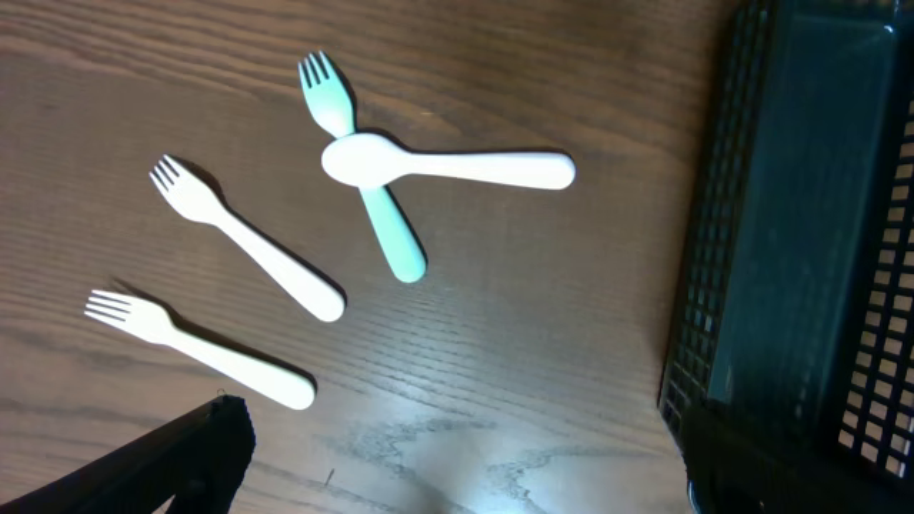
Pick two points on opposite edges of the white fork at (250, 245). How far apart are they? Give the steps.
Actual span ~ 15.9 cm
Edges: (154, 168), (339, 317)
Span in pixels = sqrt((339 - 154)**2 + (317 - 168)**2) = 238 px
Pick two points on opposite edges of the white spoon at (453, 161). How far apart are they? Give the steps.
Actual span ~ 15.8 cm
Edges: (322, 160), (571, 162)
Span in pixels = sqrt((571 - 322)**2 + (162 - 160)**2) = 249 px
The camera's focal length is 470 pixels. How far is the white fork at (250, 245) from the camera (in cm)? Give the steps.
Distance = focal length * actual span / span in pixels = 470 * 15.9 / 238 = 31.4 cm
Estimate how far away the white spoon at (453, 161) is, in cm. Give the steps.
Distance = focal length * actual span / span in pixels = 470 * 15.8 / 249 = 29.8 cm
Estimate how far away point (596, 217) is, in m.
0.295
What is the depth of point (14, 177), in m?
0.314
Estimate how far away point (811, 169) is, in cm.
27.9
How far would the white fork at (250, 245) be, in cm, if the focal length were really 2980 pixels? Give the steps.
Distance = focal length * actual span / span in pixels = 2980 * 15.9 / 238 = 199.1 cm
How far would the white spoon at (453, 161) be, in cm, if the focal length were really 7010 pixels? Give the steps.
Distance = focal length * actual span / span in pixels = 7010 * 15.8 / 249 = 444.8 cm
